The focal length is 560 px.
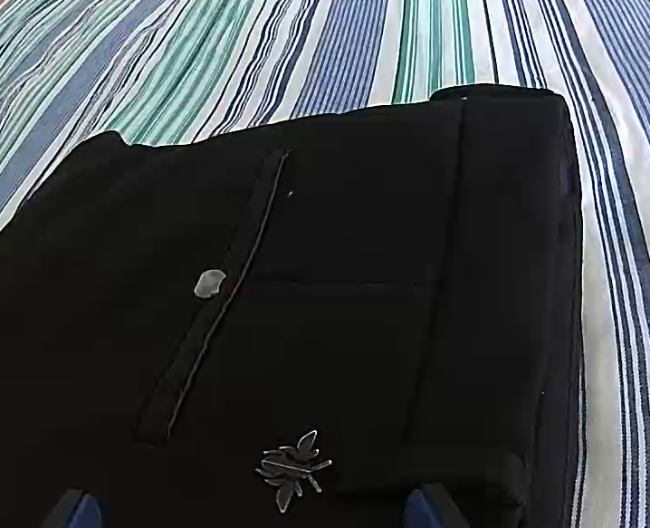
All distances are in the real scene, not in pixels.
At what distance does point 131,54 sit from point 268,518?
518mm

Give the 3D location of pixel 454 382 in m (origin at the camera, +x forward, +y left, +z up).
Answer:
(0.122, -0.030, -0.026)

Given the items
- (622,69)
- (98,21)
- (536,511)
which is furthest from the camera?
(98,21)

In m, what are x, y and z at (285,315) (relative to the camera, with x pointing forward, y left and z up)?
(0.153, 0.011, -0.014)

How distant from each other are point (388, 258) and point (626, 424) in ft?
0.273

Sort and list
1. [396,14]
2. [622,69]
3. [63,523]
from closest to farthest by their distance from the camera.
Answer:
[63,523], [622,69], [396,14]

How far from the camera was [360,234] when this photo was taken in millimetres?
164

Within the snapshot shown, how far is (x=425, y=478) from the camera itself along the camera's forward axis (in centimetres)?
10.9

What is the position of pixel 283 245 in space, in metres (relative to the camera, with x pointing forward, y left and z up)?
(0.173, 0.013, 0.006)

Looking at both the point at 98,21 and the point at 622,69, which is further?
the point at 98,21

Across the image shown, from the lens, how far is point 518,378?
0.385 ft

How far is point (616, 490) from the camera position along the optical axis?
0.400ft

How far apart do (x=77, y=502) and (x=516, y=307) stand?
108 millimetres

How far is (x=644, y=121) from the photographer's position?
8.69 inches

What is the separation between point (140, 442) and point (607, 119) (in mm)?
236

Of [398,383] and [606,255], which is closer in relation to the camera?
[398,383]

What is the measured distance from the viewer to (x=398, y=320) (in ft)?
0.457

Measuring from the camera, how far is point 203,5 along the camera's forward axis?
1.753 ft

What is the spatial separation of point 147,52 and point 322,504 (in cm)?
49.6

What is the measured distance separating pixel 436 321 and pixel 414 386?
1.8 cm

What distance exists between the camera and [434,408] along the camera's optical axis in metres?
0.119

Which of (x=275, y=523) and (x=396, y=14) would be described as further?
(x=396, y=14)

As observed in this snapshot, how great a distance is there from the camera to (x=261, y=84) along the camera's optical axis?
35.9 cm
